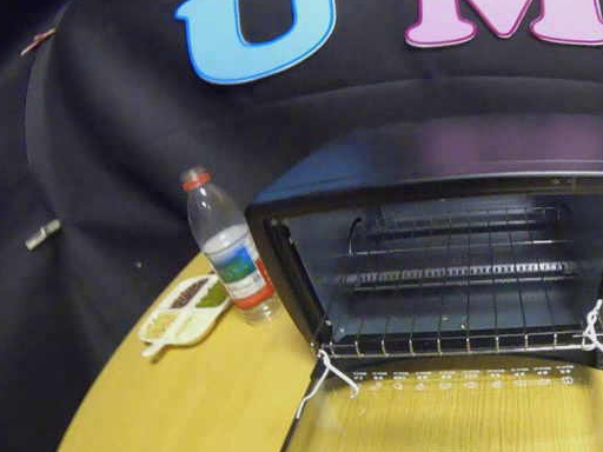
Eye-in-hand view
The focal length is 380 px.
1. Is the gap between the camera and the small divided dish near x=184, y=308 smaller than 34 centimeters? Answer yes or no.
No.
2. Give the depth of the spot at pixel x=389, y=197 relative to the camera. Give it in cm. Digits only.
23.0
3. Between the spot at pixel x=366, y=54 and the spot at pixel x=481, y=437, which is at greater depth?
spot at pixel x=366, y=54
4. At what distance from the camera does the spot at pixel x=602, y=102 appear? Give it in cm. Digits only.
50.5
